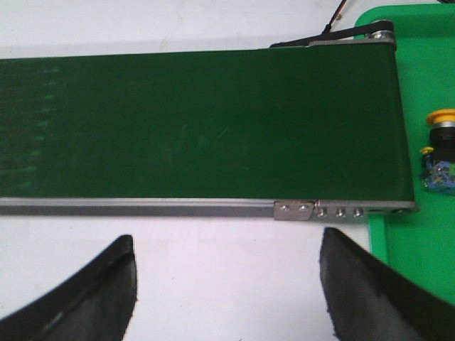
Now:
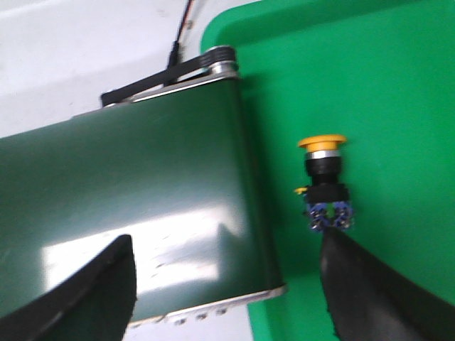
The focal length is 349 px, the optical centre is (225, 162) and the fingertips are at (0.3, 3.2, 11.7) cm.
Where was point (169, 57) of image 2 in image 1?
[323, 33]
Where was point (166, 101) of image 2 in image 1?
[334, 50]
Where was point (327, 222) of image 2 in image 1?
[448, 178]
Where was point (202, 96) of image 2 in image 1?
[365, 52]
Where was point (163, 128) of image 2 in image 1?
[329, 68]
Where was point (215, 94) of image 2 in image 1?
[375, 52]
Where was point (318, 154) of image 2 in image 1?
[449, 122]
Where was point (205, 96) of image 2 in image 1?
[367, 52]
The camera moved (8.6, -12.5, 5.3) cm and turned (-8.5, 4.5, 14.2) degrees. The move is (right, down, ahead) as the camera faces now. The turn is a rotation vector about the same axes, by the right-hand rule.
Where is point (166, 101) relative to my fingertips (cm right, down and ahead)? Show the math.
Match in image 1: (334, 50)
Lens distortion: small
Corrected for the turn = (334, 50) rotated by (8.5, -4.5, -14.2) degrees = (272, -29)
Shift in y = -29 − 101 = -130 px
Pixels from centre = -29 − 162 = -191 px
Depth = (focal length × move down − pixels from centre × move ahead) ÷ shift = (349 × (-12.5) − (-191) × 5.3) ÷ (-130) = (-4362.5 − (-1012.3)) ÷ (-130) = -3350.2 ÷ (-130) = 25.8 cm
Right of the camera = (x − centre x) × depth ÷ focal length = (166 − 225) × 25.8 ÷ 349 = -4.4 cm
Down from the camera = (y − centre y) × depth ÷ focal length = (101 − 162) × 25.8 ÷ 349 = -4.5 cm
From the fingertips = (right, down, depth) − fingertips = (-4.4, -4.5, 25.8) − (0.3, 3.2, 11.7) = (-4.7, -7.7, 14.1) cm
Between the fingers? no
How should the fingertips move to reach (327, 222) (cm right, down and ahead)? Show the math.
Match in image 1: (448, 178)
Lens distortion: small
Corrected for the turn = (448, 178) rotated by (8.5, -4.5, -14.2) degrees = (405, 77)
Shift in y = 77 − 222 = -145 px
Pixels from centre = 77 − 162 = -85 px
Depth = (focal length × move down − pixels from centre × move ahead) ÷ shift = (349 × (-12.5) − (-85) × 5.3) ÷ (-145) = (-4362.5 − (-450.5)) ÷ (-145) = -3912 ÷ (-145) = 27.0 cm
Right of the camera = (x − centre x) × depth ÷ focal length = (327 − 225) × 27.0 ÷ 349 = 7.9 cm
Down from the camera = (y − centre y) × depth ÷ focal length = (222 − 162) × 27.0 ÷ 349 = 4.6 cm
From the fingertips = (right, down, depth) − fingertips = (7.9, 4.6, 27.0) − (0.3, 3.2, 11.7) = (7.6, 1.4, 15.3) cm
Between the fingers? no
